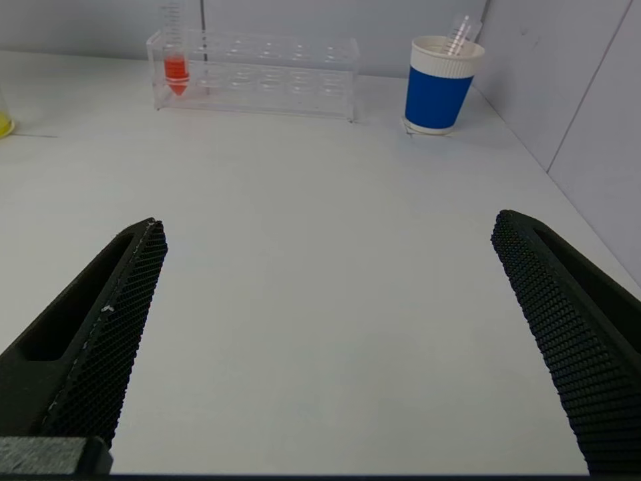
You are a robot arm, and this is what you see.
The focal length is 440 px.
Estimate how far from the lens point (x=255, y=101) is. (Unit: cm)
About 51.9 cm.

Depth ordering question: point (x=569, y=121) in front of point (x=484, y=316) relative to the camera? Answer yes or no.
No.

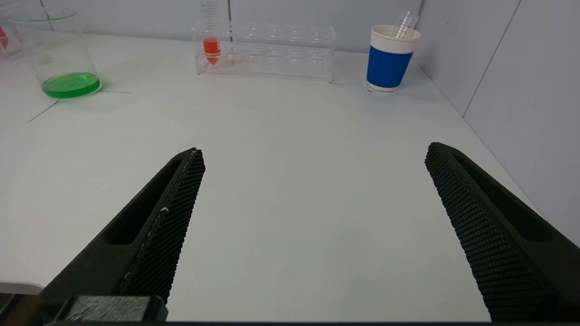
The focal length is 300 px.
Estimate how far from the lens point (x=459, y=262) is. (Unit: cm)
About 24.9 cm.

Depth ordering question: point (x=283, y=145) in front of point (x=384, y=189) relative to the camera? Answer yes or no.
No.

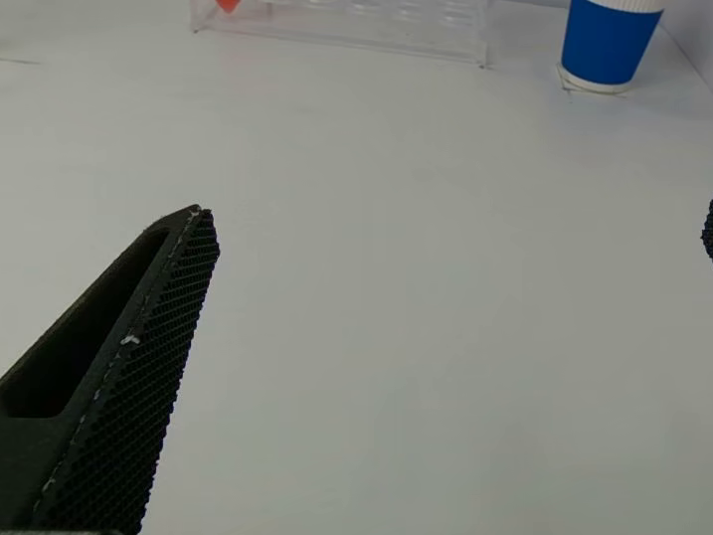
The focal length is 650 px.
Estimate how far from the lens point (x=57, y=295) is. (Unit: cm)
About 29.6 cm.

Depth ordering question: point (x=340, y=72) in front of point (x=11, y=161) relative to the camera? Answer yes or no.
No.

